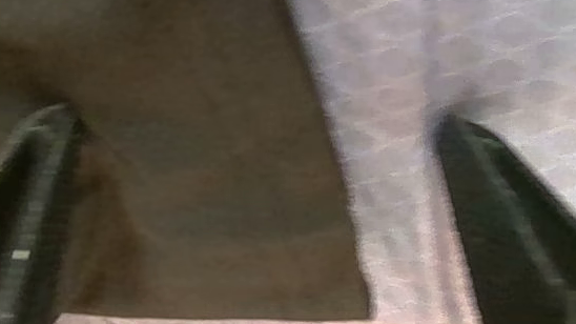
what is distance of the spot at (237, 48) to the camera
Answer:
10.6 centimetres
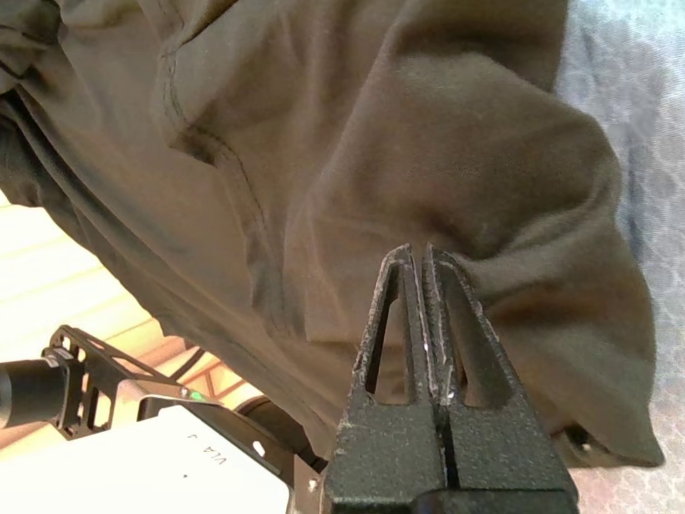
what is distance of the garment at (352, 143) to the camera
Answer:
12.9 centimetres
